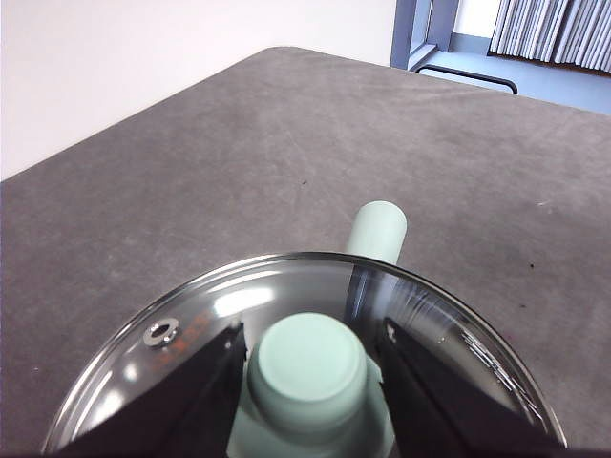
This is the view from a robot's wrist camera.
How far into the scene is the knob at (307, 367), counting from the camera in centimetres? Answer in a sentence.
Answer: That's 10.6 cm.
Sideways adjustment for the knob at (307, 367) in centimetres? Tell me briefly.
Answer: Around 0.2 cm left.
